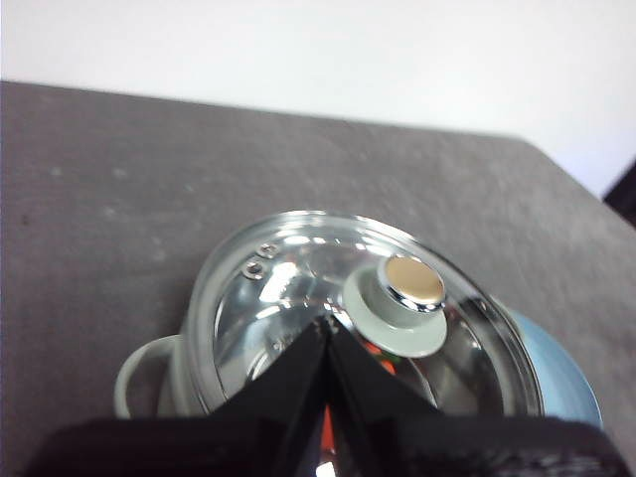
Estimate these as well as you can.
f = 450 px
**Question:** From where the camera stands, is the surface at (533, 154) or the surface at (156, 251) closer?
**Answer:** The surface at (156, 251).

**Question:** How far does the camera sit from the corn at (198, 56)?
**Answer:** Not in frame.

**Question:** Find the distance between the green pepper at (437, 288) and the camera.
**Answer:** No green pepper visible.

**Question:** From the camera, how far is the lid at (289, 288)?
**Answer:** 35.8 cm.

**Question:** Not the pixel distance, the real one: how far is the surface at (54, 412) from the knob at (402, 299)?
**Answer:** 27.4 cm.

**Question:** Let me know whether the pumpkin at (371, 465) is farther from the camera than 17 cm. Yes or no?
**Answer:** No pumpkin visible.

